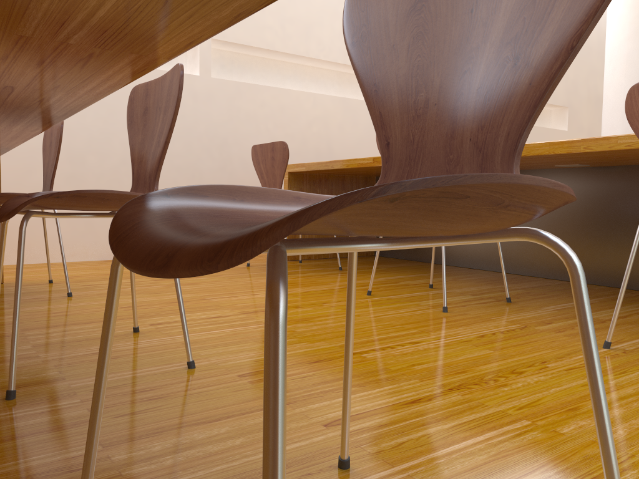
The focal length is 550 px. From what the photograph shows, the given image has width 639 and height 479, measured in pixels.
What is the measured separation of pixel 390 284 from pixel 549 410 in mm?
1542

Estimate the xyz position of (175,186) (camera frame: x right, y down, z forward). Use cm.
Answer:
(-95, -35, 365)

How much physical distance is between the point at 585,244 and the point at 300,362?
1904 millimetres

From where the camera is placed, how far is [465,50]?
1.87ft

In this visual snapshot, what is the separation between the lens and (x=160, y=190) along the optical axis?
0.58m

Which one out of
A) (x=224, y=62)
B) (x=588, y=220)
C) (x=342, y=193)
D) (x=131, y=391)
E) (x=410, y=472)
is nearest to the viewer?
(x=410, y=472)

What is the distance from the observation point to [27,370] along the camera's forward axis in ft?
3.99

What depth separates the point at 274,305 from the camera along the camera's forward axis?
0.29 m

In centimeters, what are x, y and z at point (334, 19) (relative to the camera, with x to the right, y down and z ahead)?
(12, -171, 430)

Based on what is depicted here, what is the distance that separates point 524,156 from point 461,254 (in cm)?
126

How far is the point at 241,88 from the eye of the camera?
12.7 ft

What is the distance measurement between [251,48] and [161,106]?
285 cm

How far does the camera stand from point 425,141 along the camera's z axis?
1.94 feet

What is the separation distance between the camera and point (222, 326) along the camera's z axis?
167cm

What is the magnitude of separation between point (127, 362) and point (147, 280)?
1.36 meters

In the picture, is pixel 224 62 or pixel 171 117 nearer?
pixel 171 117

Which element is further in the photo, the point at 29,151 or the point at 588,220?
the point at 29,151

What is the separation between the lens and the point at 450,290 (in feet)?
7.91

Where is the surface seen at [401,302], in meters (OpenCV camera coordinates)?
(0.31, 0.24, 2.10)

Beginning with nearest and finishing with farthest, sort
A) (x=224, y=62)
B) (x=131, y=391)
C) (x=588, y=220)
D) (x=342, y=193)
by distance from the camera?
1. (x=131, y=391)
2. (x=588, y=220)
3. (x=342, y=193)
4. (x=224, y=62)

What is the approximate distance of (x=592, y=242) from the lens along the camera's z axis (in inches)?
103

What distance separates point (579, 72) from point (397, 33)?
21.4 feet

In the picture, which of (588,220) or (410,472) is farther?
(588,220)
